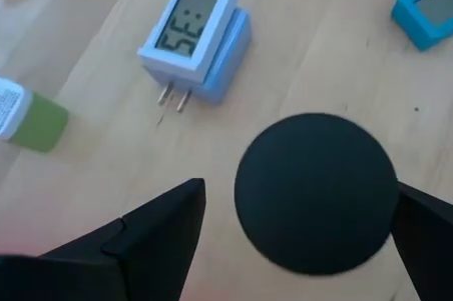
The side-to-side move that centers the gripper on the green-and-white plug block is 14.8 cm left.
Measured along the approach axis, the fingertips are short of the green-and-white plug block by 6.8 cm.
